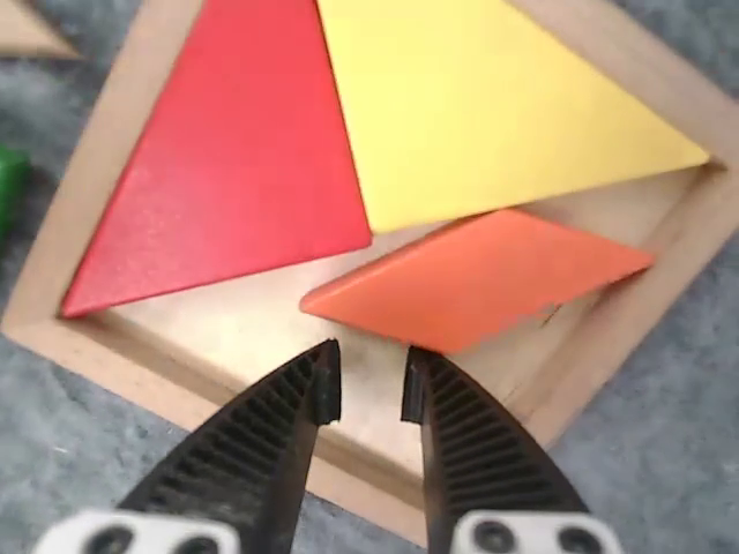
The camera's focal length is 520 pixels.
Tell me how far into the scene the point at (355, 122) sits, measured from the camera. 11.4 centimeters
Is the point at (544, 384) nearer than 6 centimeters to the camera or not? True or false? false
Checking: how far is the point at (357, 165) from my camera right now? 11.6 centimeters
does the camera sit more than 6 centimeters from the point at (181, 130)
True or false? true
How far is the point at (355, 122) from the point at (569, 359)? 7.9 centimeters
Compare the depth of the point at (669, 503) and the point at (356, 305). Which is farther? the point at (669, 503)
What's the range from the camera to the point at (569, 359)? 13.3 centimeters
Report the point-to-point distance between the point at (544, 384) and the point at (357, 165). 7.4 centimeters
